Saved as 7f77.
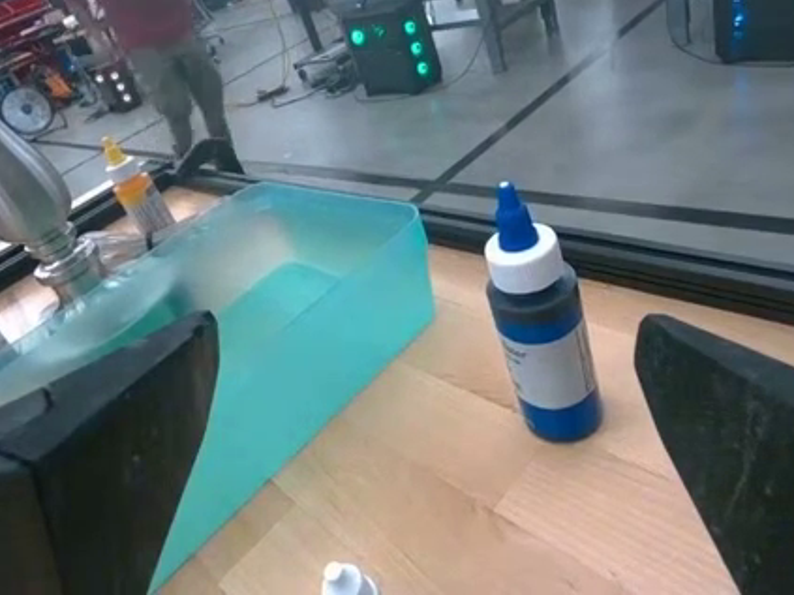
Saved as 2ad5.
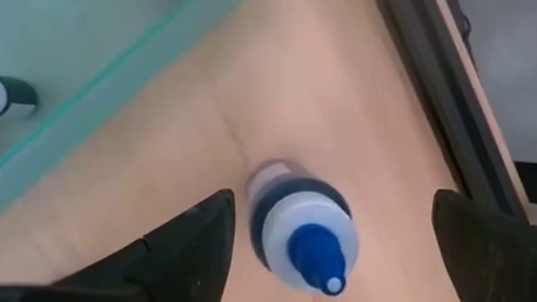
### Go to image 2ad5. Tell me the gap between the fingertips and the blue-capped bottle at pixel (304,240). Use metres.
0.013 meters.

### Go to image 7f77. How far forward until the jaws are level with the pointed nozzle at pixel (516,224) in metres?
0.117 meters.

